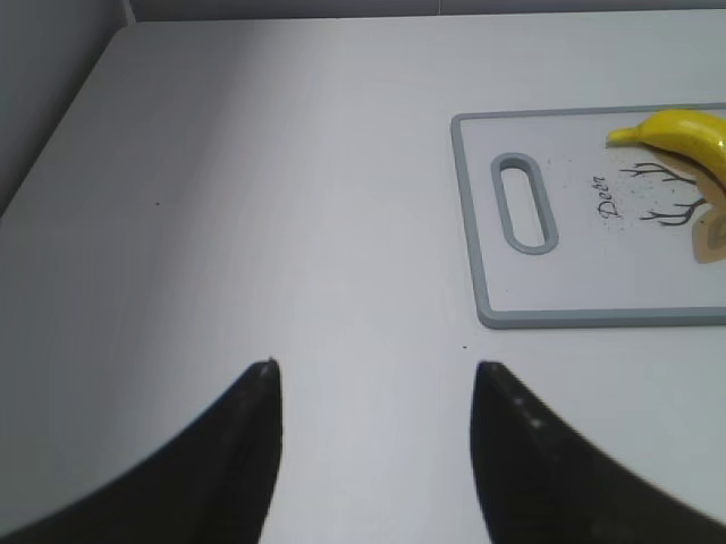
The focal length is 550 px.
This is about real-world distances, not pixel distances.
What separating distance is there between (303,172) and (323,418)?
22.8cm

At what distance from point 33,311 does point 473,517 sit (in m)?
0.339

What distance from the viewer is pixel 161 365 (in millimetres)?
382

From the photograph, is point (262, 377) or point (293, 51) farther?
point (293, 51)

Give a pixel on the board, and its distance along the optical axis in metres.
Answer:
(566, 285), 0.398 metres

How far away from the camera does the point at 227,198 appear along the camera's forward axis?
478 mm

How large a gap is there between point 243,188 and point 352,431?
0.783 feet

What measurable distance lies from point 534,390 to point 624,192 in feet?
0.633

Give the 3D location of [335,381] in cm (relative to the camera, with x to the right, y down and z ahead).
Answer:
(-2.0, 8.3, 36.7)

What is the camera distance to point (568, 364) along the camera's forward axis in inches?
14.45

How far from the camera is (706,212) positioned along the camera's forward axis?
1.415ft

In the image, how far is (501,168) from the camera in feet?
1.576

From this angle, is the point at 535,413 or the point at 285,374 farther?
the point at 285,374

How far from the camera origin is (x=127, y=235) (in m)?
0.458

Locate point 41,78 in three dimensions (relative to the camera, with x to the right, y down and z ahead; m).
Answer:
(-0.312, -0.170, 0.540)

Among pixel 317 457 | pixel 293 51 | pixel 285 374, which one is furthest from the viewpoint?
pixel 293 51

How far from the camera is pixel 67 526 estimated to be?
0.204 ft

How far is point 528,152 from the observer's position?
0.486m
